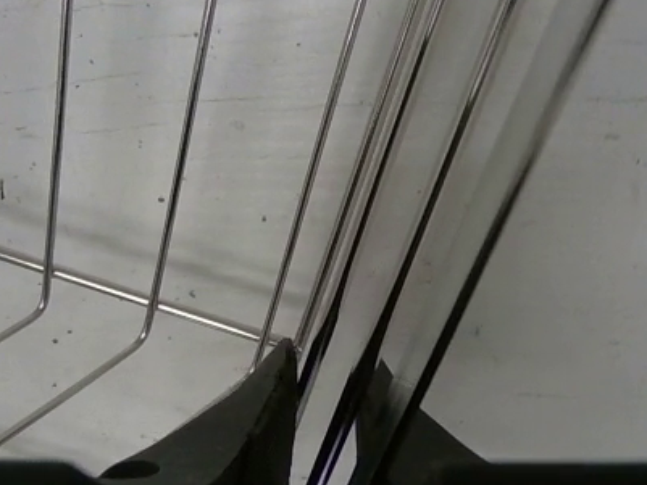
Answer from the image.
How far away does the surface at (633, 84) sit from the point where this was shot? In meters, please. Reply in plain English. -> Somewhere near 0.153 m.
How far away does the surface at (207, 265) sit from the point where this was shot? In meters, please. Reply in plain English. -> Somewhere near 0.196 m.
How far away does the surface at (194, 476) sit from the point where this was shot? In meters, please. Reply in plain English. -> Somewhere near 0.071 m.
How far away does the surface at (158, 24) sit from the point where this was shot? In meters, please. Reply in plain English. -> Somewhere near 0.165 m.
How far away does the surface at (233, 81) sit from the point where this was shot? In meters, please. Reply in plain English. -> Somewhere near 0.168 m.
How far away does the surface at (344, 397) sit from the point where this was shot? In meters, please. Reply in plain English. -> Somewhere near 0.210 m.
